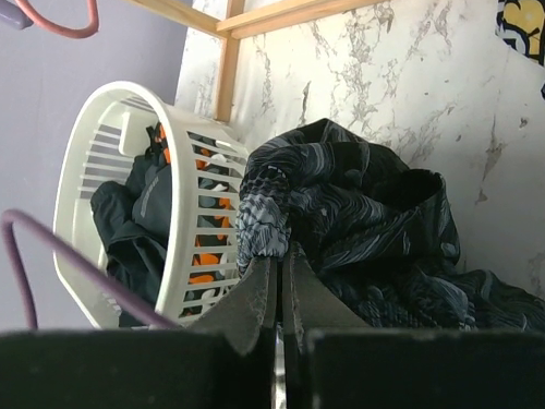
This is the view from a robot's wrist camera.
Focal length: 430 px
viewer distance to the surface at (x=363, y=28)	48 cm.
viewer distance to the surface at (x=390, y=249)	20 cm.
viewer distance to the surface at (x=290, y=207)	16 cm.
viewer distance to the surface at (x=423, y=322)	21 cm.
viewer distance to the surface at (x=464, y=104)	39 cm.
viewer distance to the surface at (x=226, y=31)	63 cm.
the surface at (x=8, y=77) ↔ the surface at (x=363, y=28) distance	56 cm.
